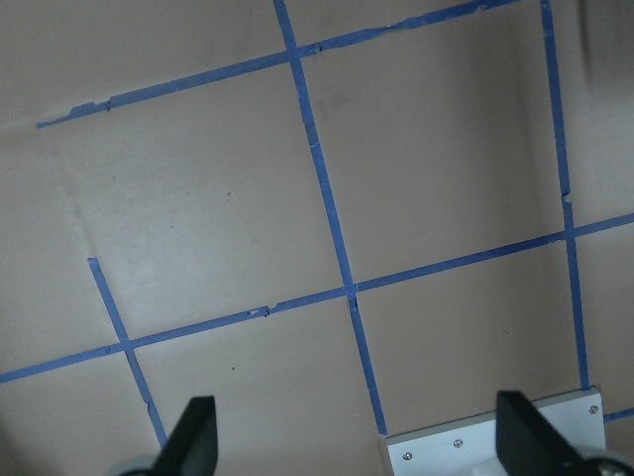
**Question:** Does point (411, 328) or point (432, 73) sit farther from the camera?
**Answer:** point (411, 328)

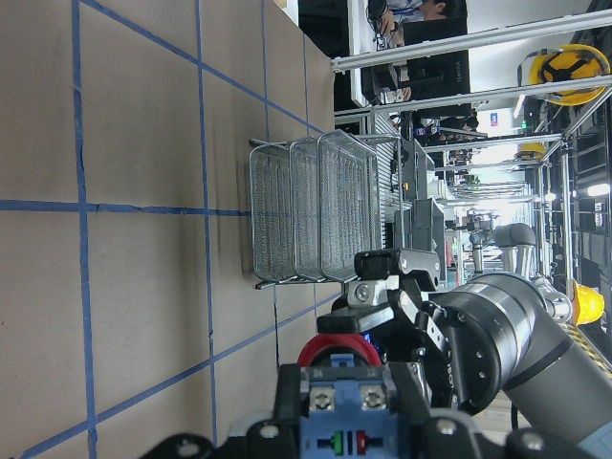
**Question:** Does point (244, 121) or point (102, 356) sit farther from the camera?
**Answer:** point (244, 121)

